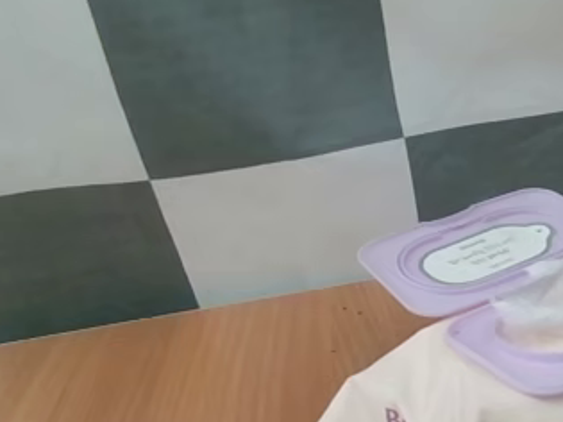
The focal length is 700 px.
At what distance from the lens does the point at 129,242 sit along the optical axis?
1.511ft

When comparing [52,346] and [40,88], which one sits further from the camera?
[52,346]

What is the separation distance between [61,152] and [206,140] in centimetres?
8.7

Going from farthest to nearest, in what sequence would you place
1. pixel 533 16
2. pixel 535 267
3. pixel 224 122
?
pixel 224 122, pixel 533 16, pixel 535 267

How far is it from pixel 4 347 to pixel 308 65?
10.81 inches

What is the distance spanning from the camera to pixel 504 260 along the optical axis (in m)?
0.293

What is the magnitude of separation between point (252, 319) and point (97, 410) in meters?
0.105

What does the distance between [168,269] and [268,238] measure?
0.070 metres

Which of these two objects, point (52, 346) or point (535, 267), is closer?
point (535, 267)

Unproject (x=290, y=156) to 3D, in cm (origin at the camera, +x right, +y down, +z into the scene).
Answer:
(0.6, -3.2, 42.5)

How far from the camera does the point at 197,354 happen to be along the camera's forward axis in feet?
1.371

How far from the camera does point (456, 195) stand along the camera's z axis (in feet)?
1.399

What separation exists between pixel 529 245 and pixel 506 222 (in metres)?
0.025

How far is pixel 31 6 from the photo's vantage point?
0.406 metres

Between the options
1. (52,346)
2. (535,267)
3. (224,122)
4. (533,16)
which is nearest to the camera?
(535,267)

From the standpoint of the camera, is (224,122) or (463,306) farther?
(224,122)

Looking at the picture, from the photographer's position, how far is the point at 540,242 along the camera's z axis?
0.976 ft

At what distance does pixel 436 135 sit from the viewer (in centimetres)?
41.4

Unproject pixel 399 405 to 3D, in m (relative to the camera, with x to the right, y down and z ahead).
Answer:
(0.041, 0.068, 0.236)

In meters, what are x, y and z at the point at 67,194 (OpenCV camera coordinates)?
(-0.128, -0.009, 0.452)

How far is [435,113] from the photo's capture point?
410 mm

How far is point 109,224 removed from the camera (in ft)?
1.497
